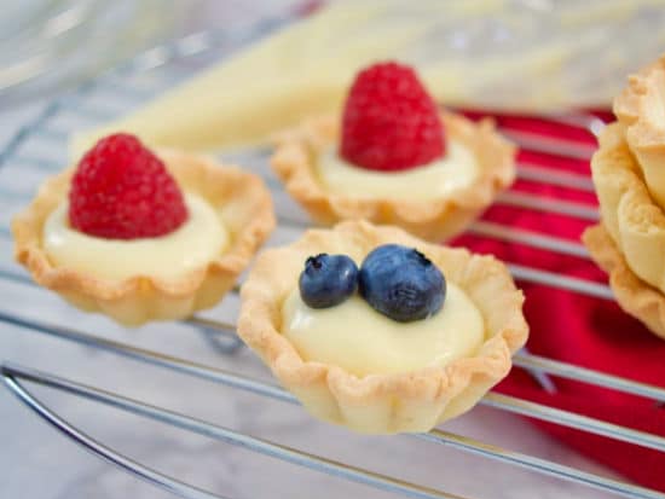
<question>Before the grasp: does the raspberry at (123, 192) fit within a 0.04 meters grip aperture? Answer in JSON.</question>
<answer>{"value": true}</answer>
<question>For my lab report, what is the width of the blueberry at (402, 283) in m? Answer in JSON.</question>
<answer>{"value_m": 0.015}</answer>
